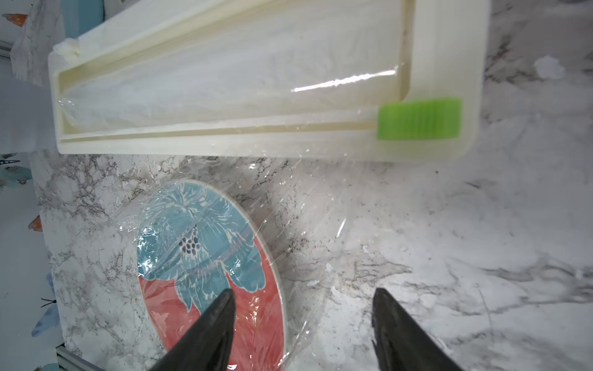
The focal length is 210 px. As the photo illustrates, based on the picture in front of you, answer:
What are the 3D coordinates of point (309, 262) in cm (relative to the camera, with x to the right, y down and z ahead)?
(1.0, 6.3, 18.0)

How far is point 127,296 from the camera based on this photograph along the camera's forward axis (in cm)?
34.2

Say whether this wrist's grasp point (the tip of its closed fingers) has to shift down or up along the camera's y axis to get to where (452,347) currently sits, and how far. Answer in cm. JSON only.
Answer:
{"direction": "down", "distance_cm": 5.0}

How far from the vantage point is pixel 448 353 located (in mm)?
139

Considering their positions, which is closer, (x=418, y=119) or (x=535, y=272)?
(x=418, y=119)

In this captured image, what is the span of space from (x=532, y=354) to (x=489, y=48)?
0.544 ft

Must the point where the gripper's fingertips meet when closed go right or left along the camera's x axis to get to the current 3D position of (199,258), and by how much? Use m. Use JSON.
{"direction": "left", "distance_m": 0.107}

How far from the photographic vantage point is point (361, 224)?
0.157 metres

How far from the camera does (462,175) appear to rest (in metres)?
0.127

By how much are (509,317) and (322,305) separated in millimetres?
120

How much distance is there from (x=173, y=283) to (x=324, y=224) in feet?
0.647

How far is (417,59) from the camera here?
68 mm

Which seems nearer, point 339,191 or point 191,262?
point 339,191

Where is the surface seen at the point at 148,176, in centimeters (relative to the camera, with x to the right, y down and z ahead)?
(-20.0, -1.0, 27.9)

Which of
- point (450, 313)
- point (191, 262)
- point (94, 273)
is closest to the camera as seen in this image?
point (450, 313)

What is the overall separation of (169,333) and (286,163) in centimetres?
24.3

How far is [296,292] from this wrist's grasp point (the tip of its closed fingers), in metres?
0.102

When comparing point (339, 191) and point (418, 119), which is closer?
point (418, 119)

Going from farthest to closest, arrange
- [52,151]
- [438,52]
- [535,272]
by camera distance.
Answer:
[52,151], [535,272], [438,52]

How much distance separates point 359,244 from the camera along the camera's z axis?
159mm

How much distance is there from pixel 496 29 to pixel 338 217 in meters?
0.139

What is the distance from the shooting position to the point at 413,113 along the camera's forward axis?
69 millimetres

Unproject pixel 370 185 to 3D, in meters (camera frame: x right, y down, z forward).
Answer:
(0.053, 0.001, 0.152)

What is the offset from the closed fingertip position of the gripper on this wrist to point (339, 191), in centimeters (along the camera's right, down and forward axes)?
(3.2, -4.5, 6.7)

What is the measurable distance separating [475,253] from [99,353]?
0.647m

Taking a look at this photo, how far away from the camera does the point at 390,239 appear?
14.9 centimetres

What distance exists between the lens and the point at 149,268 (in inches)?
9.86
